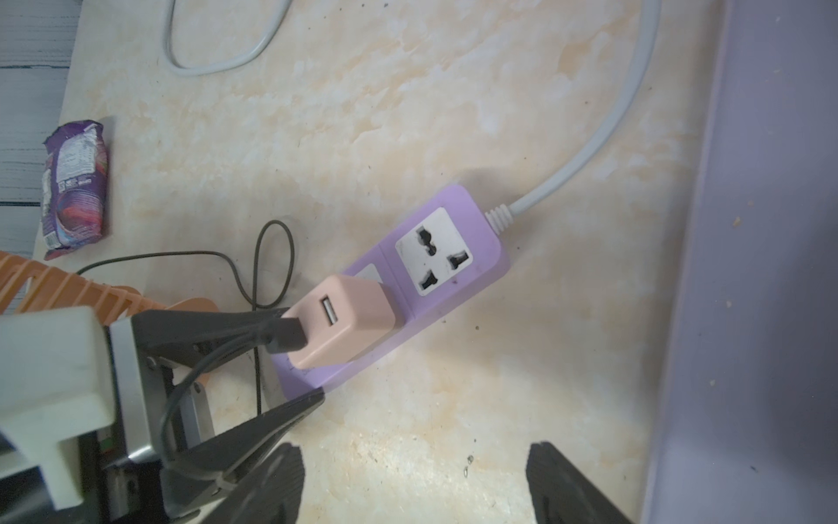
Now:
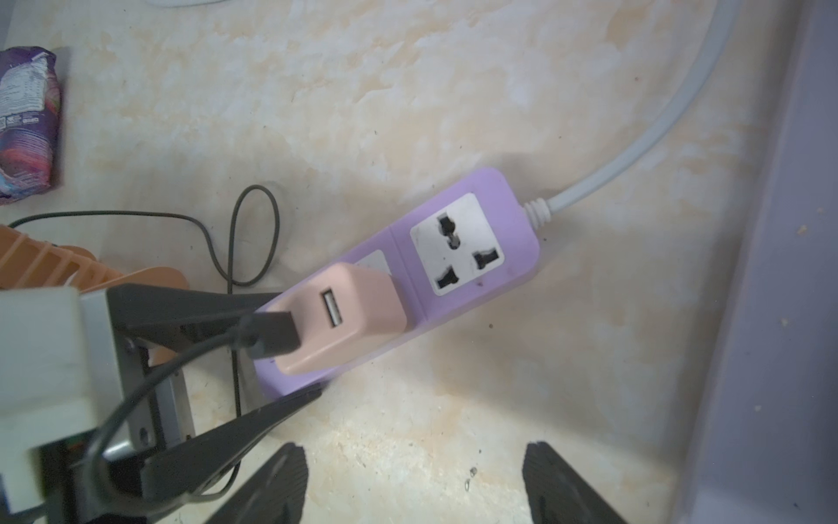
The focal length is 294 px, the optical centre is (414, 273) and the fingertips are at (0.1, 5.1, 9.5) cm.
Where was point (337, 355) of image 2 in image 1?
[338, 351]
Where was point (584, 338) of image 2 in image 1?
[558, 332]
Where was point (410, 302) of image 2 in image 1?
[399, 305]
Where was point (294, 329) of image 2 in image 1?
[302, 330]
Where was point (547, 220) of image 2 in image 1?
[510, 222]
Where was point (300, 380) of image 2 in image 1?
[315, 379]
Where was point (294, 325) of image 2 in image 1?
[302, 327]
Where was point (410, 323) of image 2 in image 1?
[399, 321]
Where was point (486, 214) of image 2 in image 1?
[455, 223]
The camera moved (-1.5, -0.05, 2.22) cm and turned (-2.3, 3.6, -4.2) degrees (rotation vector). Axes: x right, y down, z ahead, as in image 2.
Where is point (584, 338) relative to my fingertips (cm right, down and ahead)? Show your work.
In image 1: (558, 332)
Lens distortion: small
With the camera's turn undone = (558, 332) rotated by (2.3, -3.6, 4.2) degrees = (531, 328)
Parallax in x = 531 - 584 = -53 px
Pixels from centre = 531 - 414 = 117 px
Depth = (focal length · move right - pixels from centre · move ahead) / parallax = (294 · (-1.5) - 117 · 2.22) / (-53) = (-441 - 259.74) / (-53) = -700.74 / (-53) = 13.2 cm
Right of the camera ≈ 7.6 cm
Down from the camera ≈ 2.7 cm
Offset = (right, down, depth) - fingertips = (7.6, 2.7, 13.2) - (0.1, 5.1, 9.5) = (7.5, -2.4, 3.7) cm
Between the fingers? no
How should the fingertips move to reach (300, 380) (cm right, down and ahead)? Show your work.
In image 1: (315, 379)
Lens distortion: small, but non-square pixels can throw off triangulation
Estimated depth ≈ 15.3 cm
Right of the camera ≈ -6.0 cm
Down from the camera ≈ 5.2 cm
Offset = (right, down, depth) - fingertips = (-6.0, 5.2, 15.3) - (0.1, 5.1, 9.5) = (-6.1, 0.1, 5.8) cm
Between the fingers? no
